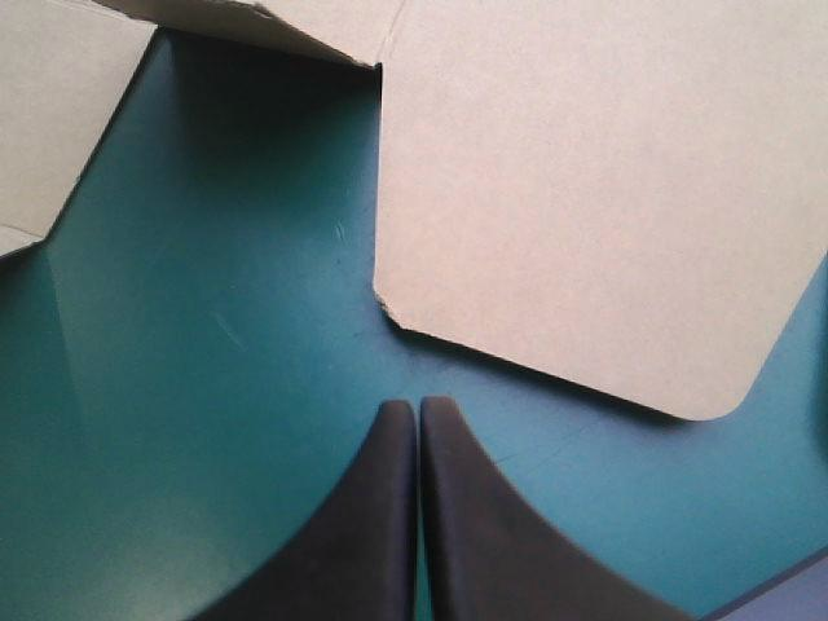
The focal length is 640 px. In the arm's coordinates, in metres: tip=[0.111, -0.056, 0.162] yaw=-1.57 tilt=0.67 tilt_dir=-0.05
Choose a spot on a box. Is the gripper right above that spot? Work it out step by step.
Box: pixel (582, 194)
Spot straight below the gripper: (404, 463)
Offset right in the image ≈ 0.068 m
Offset up in the image ≈ 0.094 m
Image right, in the arm's axes = (cos(yaw), sin(yaw)) = (cos(-1.57), sin(-1.57)) = (0.001, -1.000)
Image up, in the arm's axes = (-sin(yaw), cos(yaw)) = (1.000, 0.001)
Move = offset right × image right + offset up × image up = 0.068 × (0.001, -1.000) + 0.094 × (1.000, 0.001) = (0.094, -0.068) m
Goal = tip + move = (0.111, -0.056) + (0.094, -0.068) = (0.205, -0.124) m
Length of the move = √(0.094² + (-0.068)²) = 0.116 m
Lined up (within 0.02 m)? 0.116 ≥ 0.02, so no
